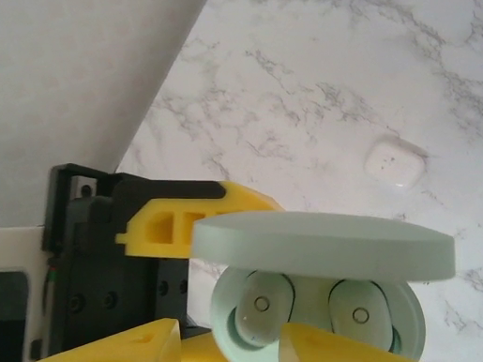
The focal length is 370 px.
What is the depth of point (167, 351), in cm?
8.0
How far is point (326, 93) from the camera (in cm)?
47.7
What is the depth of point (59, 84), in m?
0.604
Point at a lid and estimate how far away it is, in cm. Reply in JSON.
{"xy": [304, 244], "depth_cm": 7.0}
